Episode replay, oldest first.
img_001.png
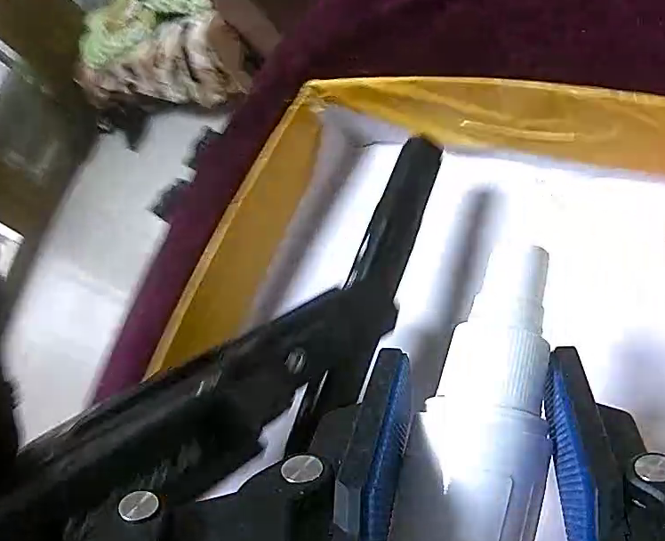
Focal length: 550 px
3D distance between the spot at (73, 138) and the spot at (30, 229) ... 527 mm
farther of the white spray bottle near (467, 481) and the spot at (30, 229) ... The spot at (30, 229)
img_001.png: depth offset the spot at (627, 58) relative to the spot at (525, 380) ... 87 mm
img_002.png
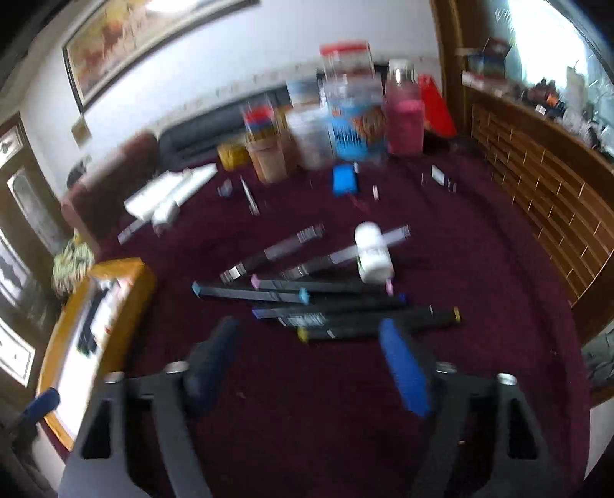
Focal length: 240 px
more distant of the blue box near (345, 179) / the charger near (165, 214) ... The charger
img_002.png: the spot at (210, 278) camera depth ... 284 mm
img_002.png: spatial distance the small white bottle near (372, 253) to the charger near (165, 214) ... 394 mm
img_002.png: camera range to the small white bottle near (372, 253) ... 217 mm
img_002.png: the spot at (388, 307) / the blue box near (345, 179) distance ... 218 mm
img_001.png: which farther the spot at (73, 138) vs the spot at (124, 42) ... The spot at (73, 138)
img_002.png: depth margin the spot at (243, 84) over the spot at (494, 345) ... 1102 mm
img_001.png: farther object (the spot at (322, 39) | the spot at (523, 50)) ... The spot at (322, 39)
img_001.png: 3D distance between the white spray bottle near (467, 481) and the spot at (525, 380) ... 23 mm
